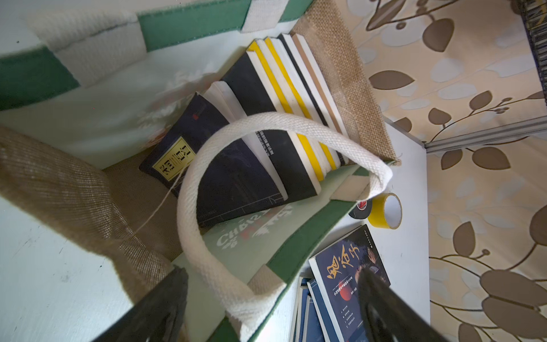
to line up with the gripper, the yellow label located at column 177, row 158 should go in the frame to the right.
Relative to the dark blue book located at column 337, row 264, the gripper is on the left.
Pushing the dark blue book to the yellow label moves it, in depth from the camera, closer
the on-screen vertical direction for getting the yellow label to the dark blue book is down
